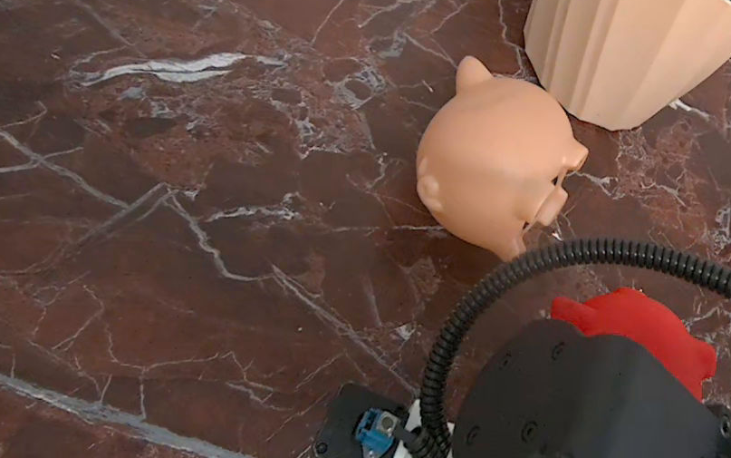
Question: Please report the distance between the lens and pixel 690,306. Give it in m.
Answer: 0.481 m

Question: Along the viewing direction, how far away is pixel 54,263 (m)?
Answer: 0.395 m

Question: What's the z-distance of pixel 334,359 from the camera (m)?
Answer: 0.402 m

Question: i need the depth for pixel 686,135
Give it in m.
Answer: 0.575 m

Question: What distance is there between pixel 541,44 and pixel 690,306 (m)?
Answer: 0.257 m

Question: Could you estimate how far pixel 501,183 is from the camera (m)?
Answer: 0.381 m

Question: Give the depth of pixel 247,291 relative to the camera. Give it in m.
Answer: 0.409 m

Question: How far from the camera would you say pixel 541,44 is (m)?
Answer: 0.527 m

